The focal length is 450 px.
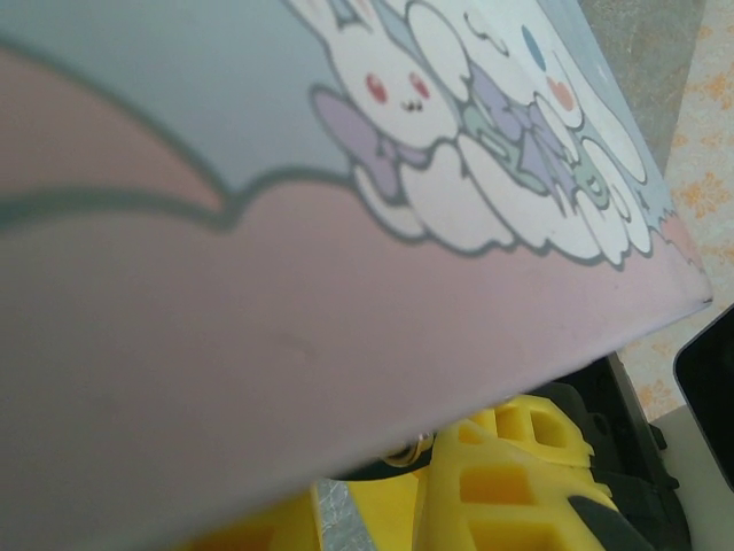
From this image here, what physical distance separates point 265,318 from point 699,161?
73.8 centimetres

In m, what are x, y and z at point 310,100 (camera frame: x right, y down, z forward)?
(-0.006, -0.021, 0.054)

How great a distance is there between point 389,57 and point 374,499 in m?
0.099

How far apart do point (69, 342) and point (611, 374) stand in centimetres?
16.0

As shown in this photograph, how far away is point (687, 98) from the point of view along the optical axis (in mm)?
610

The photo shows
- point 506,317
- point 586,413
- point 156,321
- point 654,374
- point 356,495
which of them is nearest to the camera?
point 156,321

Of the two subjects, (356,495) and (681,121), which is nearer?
(356,495)

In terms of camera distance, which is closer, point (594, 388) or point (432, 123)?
point (432, 123)

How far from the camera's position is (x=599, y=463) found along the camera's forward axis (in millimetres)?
128

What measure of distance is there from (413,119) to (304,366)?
39mm

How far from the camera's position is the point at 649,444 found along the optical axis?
141 mm

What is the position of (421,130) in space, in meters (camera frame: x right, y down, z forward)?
(0.009, -0.021, 0.064)

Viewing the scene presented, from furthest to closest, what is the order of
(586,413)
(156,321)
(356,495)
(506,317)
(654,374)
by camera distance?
(654,374) → (586,413) → (356,495) → (506,317) → (156,321)

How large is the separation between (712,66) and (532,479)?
752 mm

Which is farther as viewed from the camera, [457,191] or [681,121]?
[681,121]

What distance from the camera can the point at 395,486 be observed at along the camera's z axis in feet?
0.345

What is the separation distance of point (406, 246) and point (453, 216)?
11 millimetres

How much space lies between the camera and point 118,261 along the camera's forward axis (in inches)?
1.47

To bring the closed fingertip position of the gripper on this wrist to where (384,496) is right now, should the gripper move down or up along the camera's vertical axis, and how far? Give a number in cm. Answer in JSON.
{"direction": "down", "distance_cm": 1.9}

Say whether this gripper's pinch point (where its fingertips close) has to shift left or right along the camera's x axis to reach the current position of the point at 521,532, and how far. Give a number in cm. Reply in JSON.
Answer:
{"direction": "right", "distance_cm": 2.0}

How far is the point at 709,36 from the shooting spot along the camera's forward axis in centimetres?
59.7

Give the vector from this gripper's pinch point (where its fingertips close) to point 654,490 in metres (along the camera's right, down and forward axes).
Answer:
(0.082, 0.026, 0.033)

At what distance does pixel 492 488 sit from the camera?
71mm

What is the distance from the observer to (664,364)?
0.605 m

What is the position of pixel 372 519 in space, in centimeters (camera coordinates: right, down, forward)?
(0.3, 6.1, 11.3)

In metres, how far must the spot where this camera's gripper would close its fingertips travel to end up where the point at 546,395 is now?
0.067

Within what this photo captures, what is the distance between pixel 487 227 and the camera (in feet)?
0.218
